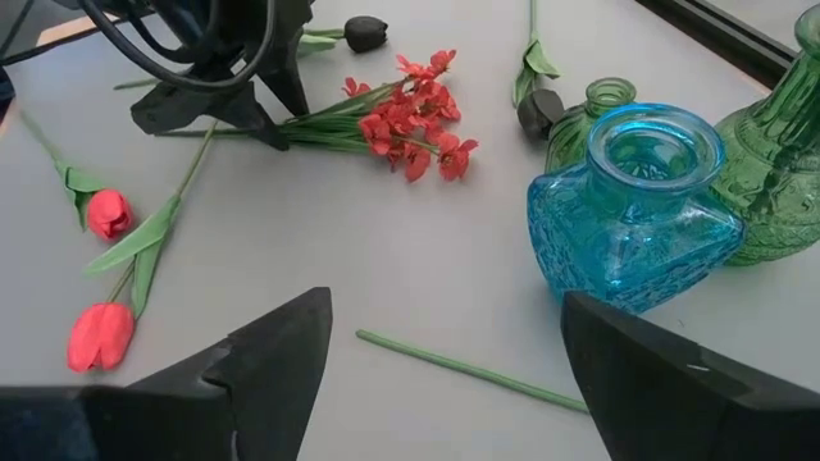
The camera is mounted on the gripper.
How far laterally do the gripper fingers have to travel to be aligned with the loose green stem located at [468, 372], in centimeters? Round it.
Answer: 2 centimeters right.
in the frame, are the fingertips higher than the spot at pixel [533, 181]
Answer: No.
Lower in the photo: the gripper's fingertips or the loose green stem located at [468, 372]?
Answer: The loose green stem located at [468, 372].
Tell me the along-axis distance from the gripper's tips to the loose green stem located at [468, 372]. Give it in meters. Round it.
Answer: 0.11 meters.
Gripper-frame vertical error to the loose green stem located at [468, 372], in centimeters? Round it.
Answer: 11 centimeters down.
